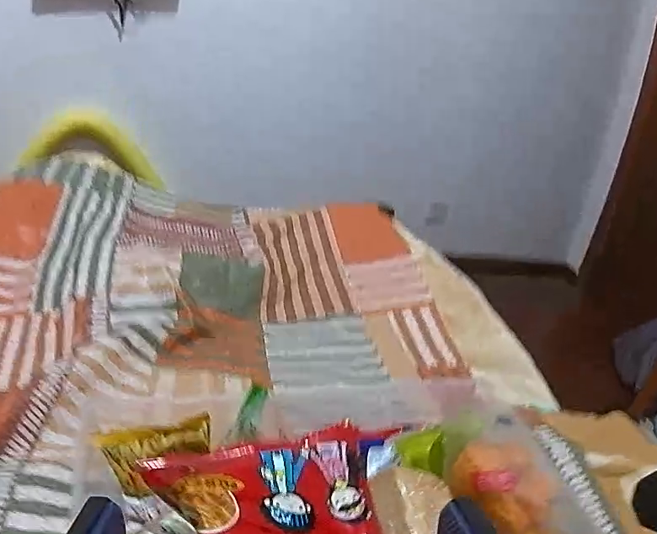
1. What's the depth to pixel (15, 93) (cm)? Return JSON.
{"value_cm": 125.6}
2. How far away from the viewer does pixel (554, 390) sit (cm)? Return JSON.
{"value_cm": 153.2}
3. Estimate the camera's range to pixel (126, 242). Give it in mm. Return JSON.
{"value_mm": 676}
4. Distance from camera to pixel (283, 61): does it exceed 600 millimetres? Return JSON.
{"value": true}
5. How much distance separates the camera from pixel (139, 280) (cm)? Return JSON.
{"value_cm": 56.6}
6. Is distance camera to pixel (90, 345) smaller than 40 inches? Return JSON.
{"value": true}
